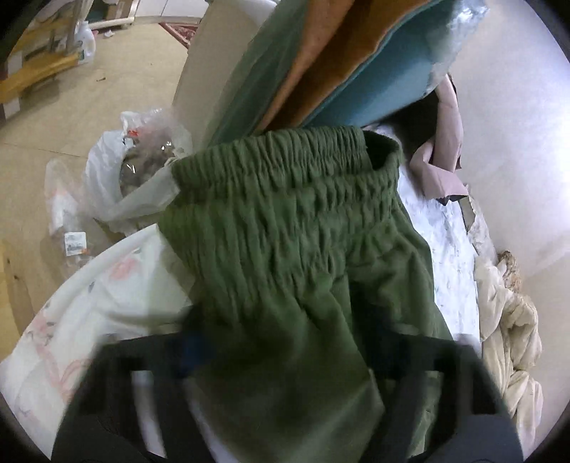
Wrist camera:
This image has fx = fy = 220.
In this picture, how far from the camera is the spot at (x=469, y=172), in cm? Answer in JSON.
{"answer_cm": 88.8}
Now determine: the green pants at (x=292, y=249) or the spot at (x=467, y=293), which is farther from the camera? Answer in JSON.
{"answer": "spot at (x=467, y=293)"}
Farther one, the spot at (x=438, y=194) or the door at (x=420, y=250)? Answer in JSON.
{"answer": null}
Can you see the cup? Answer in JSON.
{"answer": false}
